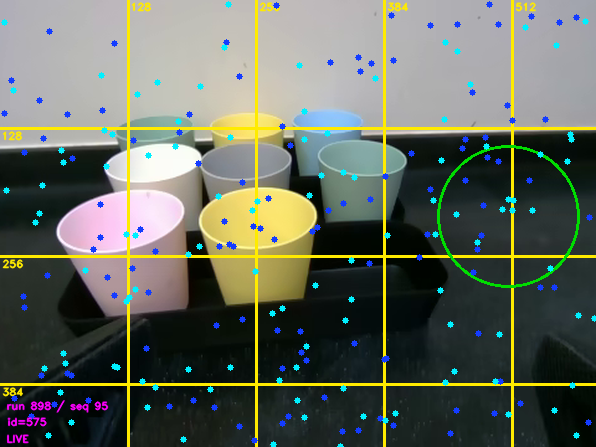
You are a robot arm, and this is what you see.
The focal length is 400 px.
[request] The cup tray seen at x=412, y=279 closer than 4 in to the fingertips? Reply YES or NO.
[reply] NO
